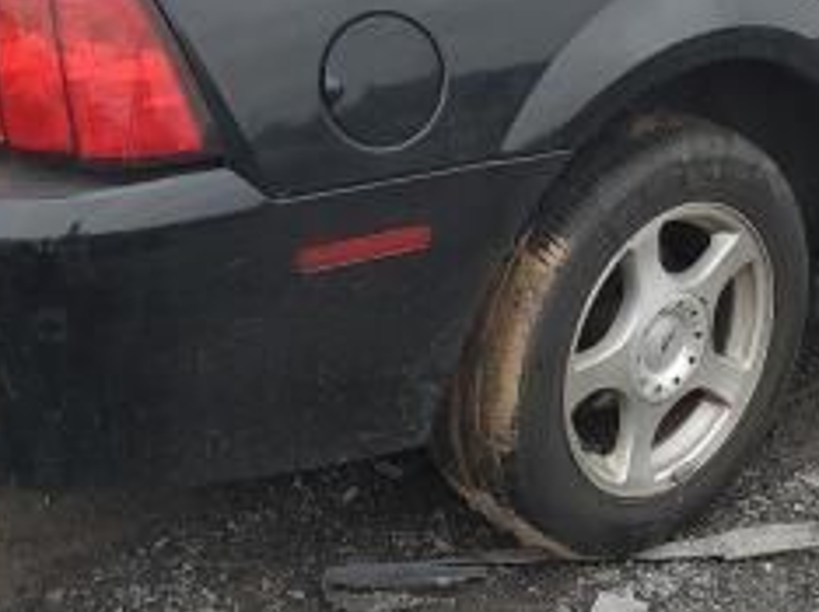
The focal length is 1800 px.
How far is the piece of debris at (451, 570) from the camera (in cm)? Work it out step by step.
Edges: (320, 583), (553, 562)
Real span ≈ 35.6 cm
Span in the image = √((553 - 320)² + (583 - 562)²) = 234 px
Distance from the camera = focal length × real span / span in the image = 1800 × 35.6 / 234 = 273.8 cm
